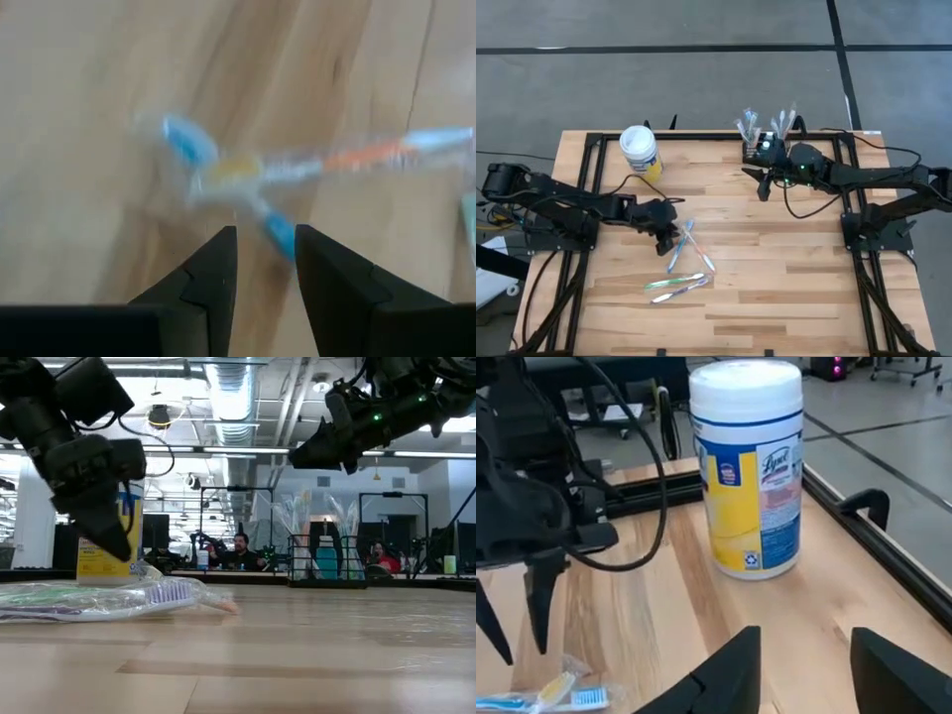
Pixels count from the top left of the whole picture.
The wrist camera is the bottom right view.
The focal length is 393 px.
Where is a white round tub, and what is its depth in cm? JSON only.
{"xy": [747, 469], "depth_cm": 36.3}
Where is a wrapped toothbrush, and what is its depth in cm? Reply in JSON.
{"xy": [504, 701], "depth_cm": 33.1}
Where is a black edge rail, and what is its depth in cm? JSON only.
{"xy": [934, 604], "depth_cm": 39.3}
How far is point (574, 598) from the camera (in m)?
0.435
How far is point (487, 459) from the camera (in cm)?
26.6
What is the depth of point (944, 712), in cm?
6.1
